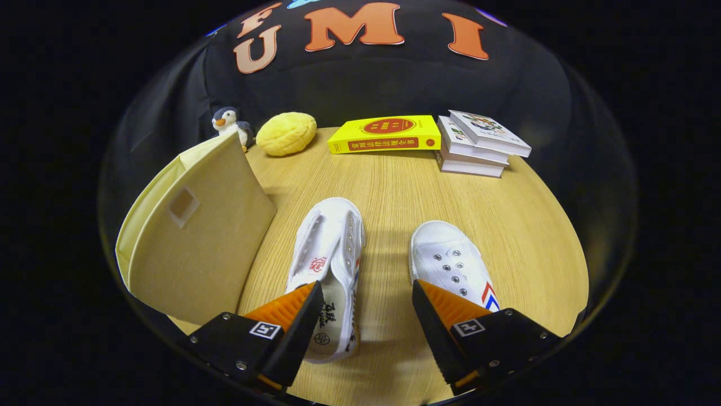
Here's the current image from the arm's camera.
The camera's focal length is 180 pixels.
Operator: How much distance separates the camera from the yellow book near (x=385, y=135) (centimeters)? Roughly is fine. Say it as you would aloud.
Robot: thirty-eight centimetres
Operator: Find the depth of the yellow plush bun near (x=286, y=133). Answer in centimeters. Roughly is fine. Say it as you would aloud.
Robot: thirty-eight centimetres
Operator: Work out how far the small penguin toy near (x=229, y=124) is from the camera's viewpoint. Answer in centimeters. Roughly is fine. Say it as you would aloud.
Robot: forty-one centimetres
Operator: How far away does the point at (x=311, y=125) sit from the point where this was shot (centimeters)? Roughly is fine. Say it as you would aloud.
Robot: forty-two centimetres
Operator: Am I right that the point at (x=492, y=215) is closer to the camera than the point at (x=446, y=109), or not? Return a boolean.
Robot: true
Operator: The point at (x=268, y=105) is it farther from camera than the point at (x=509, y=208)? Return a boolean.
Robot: true
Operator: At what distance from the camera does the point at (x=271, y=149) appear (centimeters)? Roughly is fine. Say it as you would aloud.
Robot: forty centimetres
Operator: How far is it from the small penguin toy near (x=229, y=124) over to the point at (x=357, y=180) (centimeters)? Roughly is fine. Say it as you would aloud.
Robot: fifty centimetres
